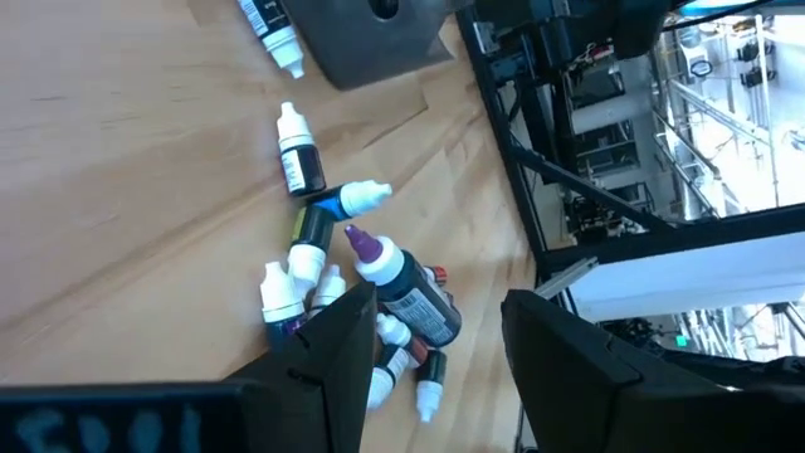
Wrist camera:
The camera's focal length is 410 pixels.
need to line the fingers up with the white cap at x=292, y=123, which way, left or right?
left
How much approach distance remains between the fingertips and the white cap at x=292, y=123 in cm? Just the number.
8.5
Compute the distance from the fingertips to the bottle at x=411, y=296. Answer in cm. Just the number.
10.1
